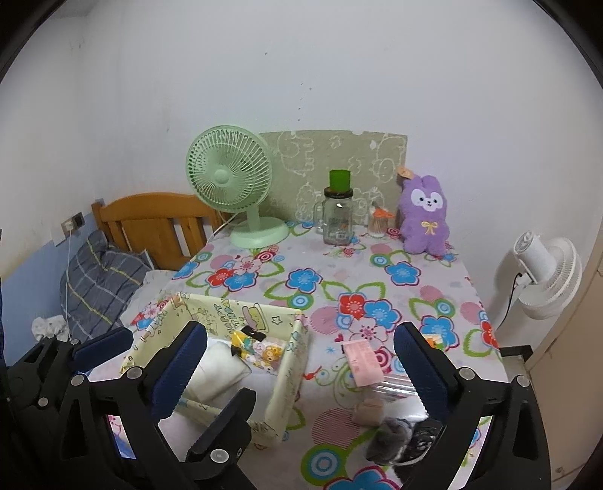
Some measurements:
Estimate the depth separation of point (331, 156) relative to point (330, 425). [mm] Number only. 375
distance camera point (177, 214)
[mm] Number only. 793
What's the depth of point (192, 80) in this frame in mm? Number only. 532
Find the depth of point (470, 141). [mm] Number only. 460
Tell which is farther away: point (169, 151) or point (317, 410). point (169, 151)
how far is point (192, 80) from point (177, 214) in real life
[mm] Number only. 505
